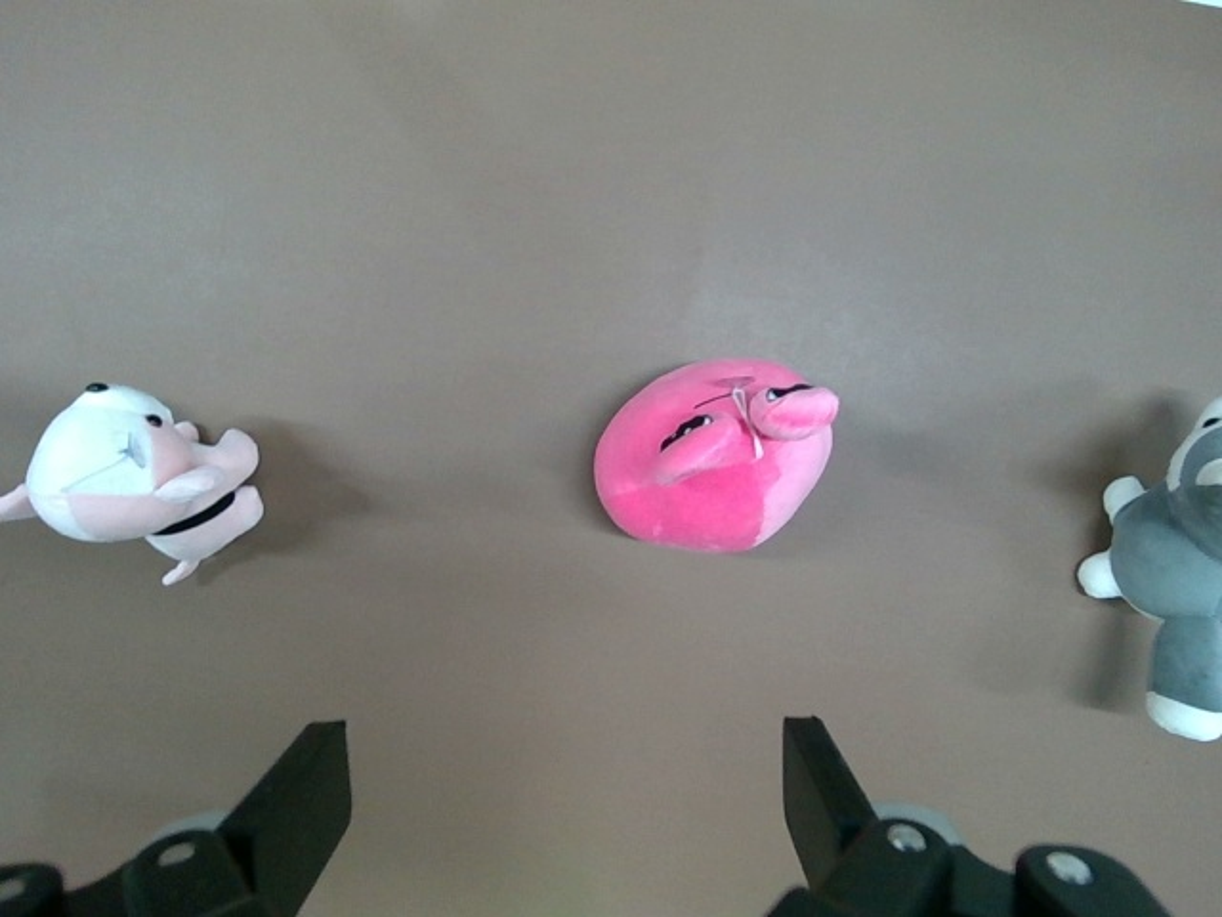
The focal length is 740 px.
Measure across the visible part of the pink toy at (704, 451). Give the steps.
True size ≈ 17.4 cm
Edge pixels: (601, 436), (822, 470)
Size in the image = √((822 − 601)² + (470 − 436)²) = 224 px
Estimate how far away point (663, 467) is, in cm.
49.2
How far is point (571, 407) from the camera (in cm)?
66.0
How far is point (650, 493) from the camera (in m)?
0.546
